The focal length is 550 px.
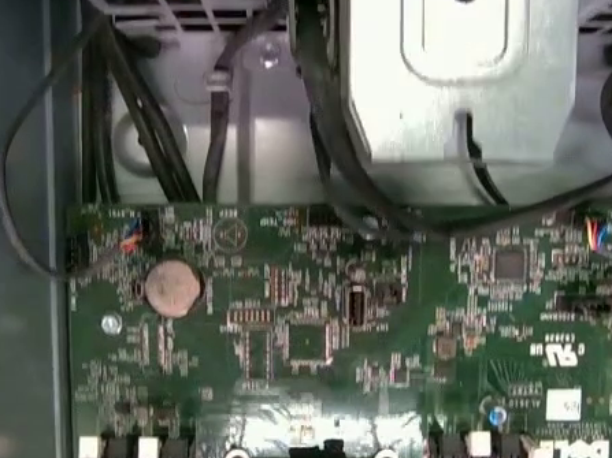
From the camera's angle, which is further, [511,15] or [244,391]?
[244,391]

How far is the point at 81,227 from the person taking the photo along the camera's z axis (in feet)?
0.639

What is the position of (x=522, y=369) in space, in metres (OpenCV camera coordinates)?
(0.081, 0.053, 0.203)

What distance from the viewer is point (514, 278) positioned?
202 mm

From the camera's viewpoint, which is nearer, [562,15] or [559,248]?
[562,15]

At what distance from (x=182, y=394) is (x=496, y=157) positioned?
142 mm

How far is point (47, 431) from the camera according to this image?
185 millimetres

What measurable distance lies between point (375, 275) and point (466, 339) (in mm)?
42

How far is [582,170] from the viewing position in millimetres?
213

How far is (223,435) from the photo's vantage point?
201mm

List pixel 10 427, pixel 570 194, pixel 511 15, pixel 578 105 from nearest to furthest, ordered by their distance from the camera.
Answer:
1. pixel 511 15
2. pixel 10 427
3. pixel 570 194
4. pixel 578 105

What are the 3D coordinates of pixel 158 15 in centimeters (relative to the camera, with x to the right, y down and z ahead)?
(-5.0, -7.1, 18.2)

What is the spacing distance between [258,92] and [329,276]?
7.6cm

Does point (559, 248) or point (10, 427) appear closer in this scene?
point (10, 427)

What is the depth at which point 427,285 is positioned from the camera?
0.658ft

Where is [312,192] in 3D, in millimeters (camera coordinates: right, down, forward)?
(3, -14, 212)

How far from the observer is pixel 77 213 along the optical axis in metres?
0.195

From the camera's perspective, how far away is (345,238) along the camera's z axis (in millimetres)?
199

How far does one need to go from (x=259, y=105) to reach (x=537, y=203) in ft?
0.354

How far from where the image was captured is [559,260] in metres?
0.202

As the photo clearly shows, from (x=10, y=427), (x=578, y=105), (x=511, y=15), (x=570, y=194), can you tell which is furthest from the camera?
(x=578, y=105)

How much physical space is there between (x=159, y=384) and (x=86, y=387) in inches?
1.08

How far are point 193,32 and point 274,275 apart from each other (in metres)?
0.094
